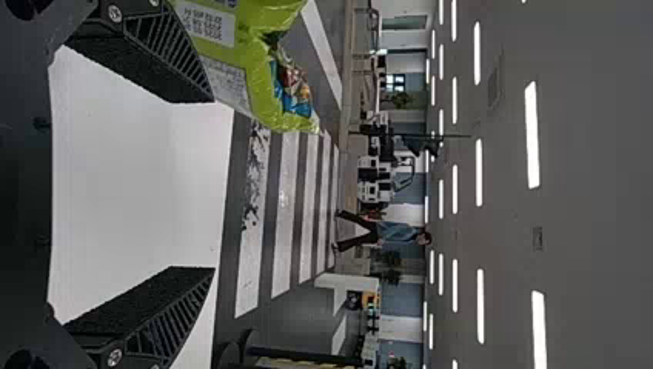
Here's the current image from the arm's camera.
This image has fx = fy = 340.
The spot at (547, 305) — depth in m? A rough figure will do. -> 3.4 meters
Which sits in front relative to the camera, the spot at (513, 134) or the spot at (467, 312)? -> the spot at (513, 134)
which one is more distant the spot at (116, 148) or the spot at (419, 196) -> the spot at (419, 196)
Estimate the camera's range to the spot at (358, 343). In m, please. A rough figure will do. -> 11.7 meters
Could you check if the spot at (475, 143) is closer to the camera than 9.9 meters? True or false? -> true
Say how far the spot at (358, 343) is from the spot at (475, 143). In m, please. A rough figure will do. -> 8.4 meters
how far apart the spot at (547, 305) and the spot at (467, 312)
In m, please. A rough figure will do. -> 3.7 meters
how far is it the spot at (116, 148) to the spot at (513, 134)
In m, please. A rough figure will do. -> 5.0 meters
